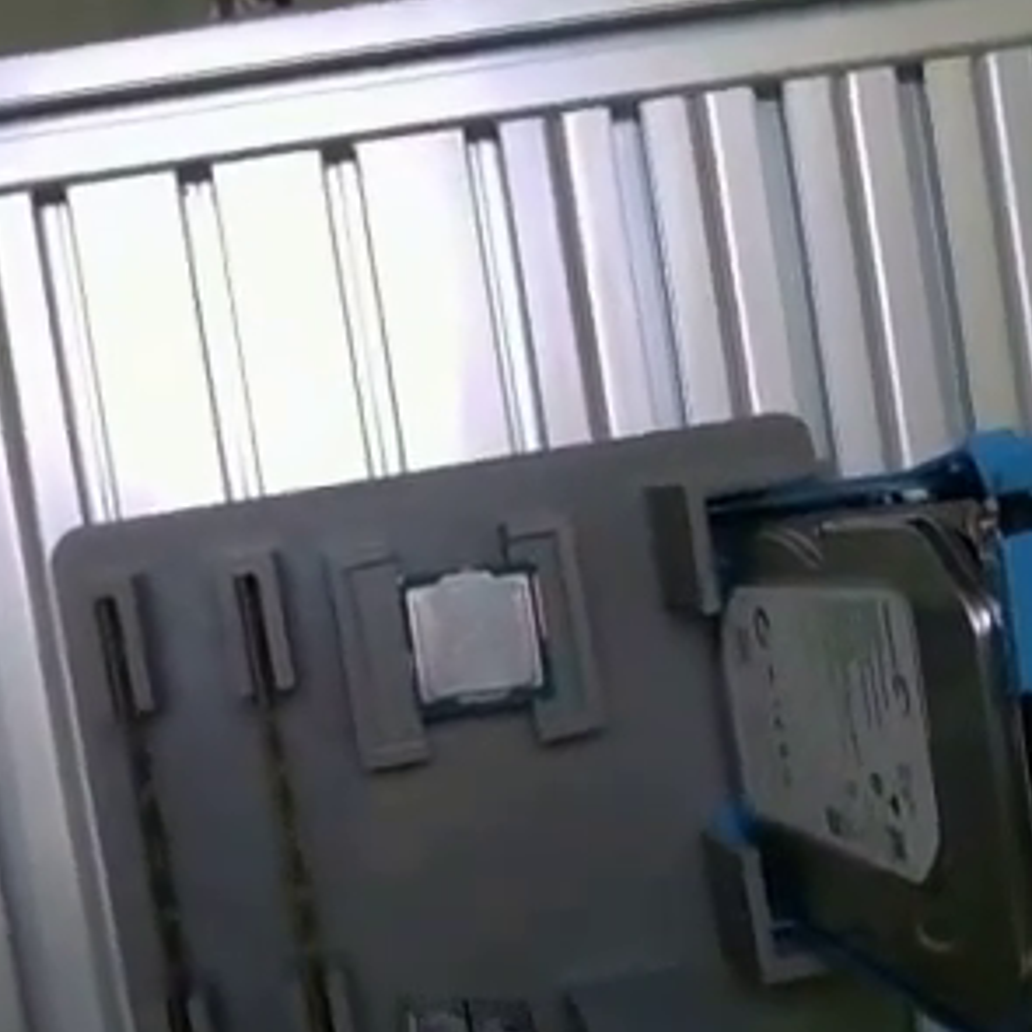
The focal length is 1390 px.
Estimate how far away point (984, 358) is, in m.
0.377
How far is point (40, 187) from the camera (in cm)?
37.1
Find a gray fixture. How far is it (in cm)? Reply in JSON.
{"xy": [592, 893], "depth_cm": 37.1}
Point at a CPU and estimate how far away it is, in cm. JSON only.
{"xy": [470, 645], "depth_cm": 35.7}
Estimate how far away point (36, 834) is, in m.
0.375
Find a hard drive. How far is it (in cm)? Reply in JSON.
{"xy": [890, 774], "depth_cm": 27.0}
